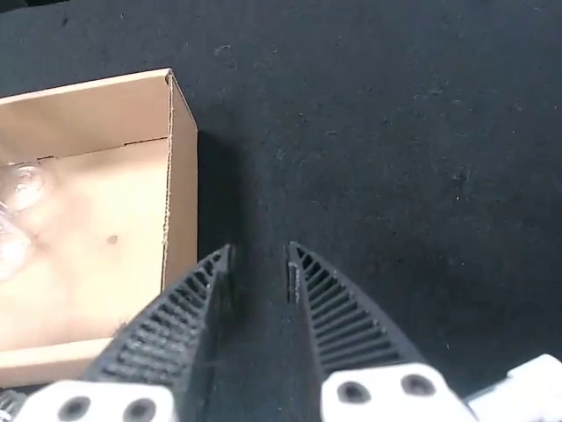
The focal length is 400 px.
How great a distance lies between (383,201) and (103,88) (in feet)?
0.66

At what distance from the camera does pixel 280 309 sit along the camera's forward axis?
23.6cm

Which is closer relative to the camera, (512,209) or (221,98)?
(512,209)

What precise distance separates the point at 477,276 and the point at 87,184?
275 mm

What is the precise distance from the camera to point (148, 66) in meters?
0.36

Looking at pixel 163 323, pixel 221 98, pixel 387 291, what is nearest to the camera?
pixel 163 323

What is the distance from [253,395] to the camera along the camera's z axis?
0.22m

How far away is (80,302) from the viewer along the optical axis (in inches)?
10.17

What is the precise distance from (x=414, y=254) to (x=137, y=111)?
0.699 ft

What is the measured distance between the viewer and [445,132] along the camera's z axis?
0.907 ft

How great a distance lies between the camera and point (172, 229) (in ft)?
0.71

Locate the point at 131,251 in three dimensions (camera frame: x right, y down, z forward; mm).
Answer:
(-98, 30, 271)

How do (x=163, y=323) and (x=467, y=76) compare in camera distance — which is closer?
(x=163, y=323)

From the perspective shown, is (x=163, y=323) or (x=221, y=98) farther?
(x=221, y=98)

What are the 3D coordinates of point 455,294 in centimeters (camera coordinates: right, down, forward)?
(10.0, 4.9, 22.4)

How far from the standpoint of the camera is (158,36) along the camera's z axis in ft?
1.26

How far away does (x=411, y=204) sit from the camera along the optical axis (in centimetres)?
25.4

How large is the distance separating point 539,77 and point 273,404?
28.4cm

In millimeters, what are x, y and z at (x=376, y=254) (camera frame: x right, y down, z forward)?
(61, 29, 242)

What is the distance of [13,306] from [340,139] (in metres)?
0.25

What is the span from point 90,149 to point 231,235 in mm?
145

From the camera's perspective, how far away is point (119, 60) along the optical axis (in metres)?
0.38

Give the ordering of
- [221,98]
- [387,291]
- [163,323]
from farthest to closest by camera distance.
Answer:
[221,98]
[387,291]
[163,323]
